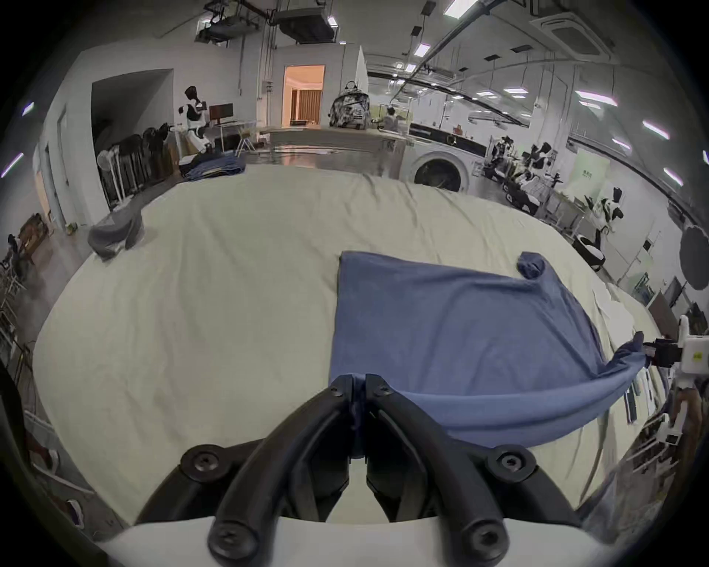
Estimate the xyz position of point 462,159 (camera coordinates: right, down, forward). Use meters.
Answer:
(0.729, -0.843, 1.142)

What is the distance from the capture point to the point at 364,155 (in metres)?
1.236

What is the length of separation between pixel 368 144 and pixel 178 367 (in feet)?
4.402

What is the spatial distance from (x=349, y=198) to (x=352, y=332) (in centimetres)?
44.1

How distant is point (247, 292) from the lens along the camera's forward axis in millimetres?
290

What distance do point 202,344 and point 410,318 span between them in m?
0.294

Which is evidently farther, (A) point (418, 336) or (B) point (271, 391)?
(A) point (418, 336)

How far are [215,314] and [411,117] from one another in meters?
1.440

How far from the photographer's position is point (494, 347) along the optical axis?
0.277 meters

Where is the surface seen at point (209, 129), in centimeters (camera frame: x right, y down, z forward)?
(-334.9, -357.5, 319.6)

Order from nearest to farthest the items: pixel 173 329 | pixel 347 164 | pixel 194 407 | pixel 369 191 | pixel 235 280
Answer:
pixel 194 407
pixel 173 329
pixel 235 280
pixel 369 191
pixel 347 164

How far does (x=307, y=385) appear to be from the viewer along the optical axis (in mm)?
216

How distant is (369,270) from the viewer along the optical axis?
359mm

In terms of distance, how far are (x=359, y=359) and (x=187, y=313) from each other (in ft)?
0.844

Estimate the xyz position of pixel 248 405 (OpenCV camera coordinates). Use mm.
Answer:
(-116, 133, 186)

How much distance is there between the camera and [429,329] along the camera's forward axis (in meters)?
0.290

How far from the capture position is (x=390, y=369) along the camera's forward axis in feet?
0.791

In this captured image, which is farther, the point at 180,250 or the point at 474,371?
the point at 180,250

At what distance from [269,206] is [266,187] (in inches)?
6.23

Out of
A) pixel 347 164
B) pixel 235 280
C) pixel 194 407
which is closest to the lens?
pixel 194 407

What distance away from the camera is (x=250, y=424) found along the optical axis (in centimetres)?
17.3

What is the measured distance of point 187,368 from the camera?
0.637 ft
